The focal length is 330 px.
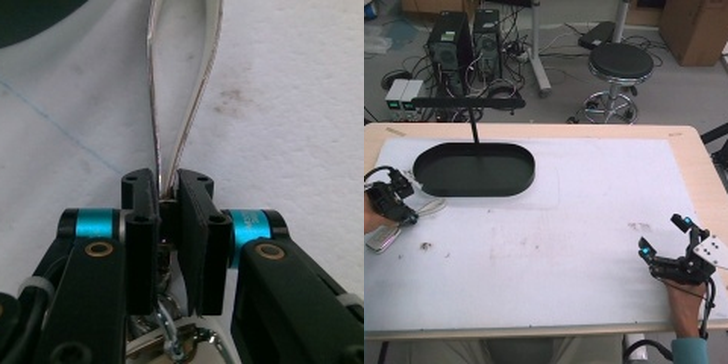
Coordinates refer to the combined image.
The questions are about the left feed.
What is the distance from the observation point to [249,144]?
115 millimetres

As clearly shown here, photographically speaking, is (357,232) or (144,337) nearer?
(144,337)

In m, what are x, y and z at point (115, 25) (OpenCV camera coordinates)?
(-0.023, -0.054, 0.110)

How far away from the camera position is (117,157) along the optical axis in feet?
0.365

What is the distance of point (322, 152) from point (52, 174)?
0.300 ft

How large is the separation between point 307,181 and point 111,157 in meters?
0.066

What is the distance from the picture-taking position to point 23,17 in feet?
0.314

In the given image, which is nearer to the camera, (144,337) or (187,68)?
(144,337)

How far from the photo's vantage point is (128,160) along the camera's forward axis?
112mm

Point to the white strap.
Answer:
(185, 114)

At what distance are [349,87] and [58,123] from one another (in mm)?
98

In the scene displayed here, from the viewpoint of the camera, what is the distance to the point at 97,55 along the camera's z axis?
11.0 cm

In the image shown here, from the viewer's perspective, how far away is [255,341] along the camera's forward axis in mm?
68

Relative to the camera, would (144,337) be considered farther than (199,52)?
No

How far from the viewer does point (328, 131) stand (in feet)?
0.384

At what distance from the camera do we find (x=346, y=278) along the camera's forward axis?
0.388 feet

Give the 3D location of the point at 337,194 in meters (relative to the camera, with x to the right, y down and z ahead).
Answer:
(0.051, 0.004, 0.118)

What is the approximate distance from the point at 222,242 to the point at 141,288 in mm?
22
